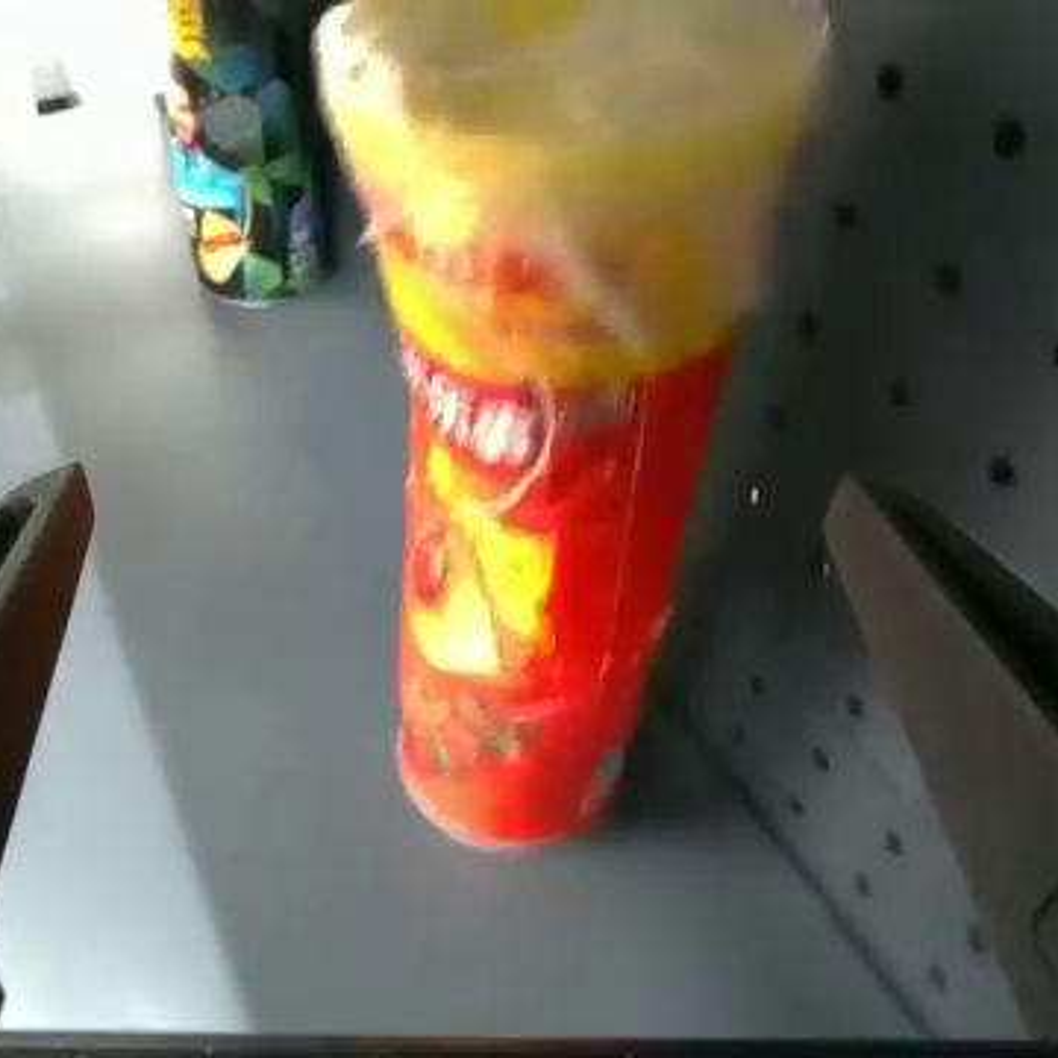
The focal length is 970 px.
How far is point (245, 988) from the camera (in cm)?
26.4
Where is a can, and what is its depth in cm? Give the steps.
Pixel: (242, 116)
Edges: (171, 159), (313, 138)
Apparent size = √((313 - 171)² + (159 - 138)²) = 144 px
True size ≈ 6.1 cm
Depth = focal length · true size / apparent size = 970 · 6.1 / 144 = 41.1 cm
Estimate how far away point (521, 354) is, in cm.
14.5
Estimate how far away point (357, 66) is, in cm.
13.2
